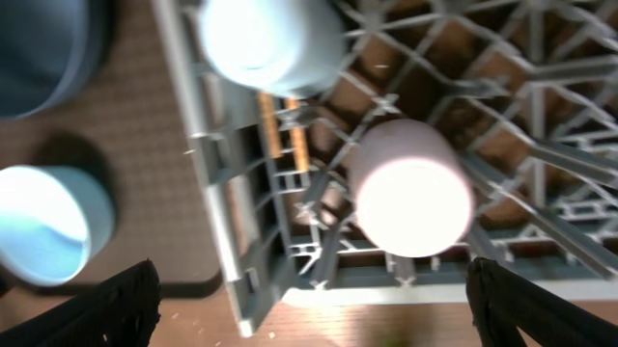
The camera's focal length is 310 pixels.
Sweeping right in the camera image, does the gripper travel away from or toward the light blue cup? away from
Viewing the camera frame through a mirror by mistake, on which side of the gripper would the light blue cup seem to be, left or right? right
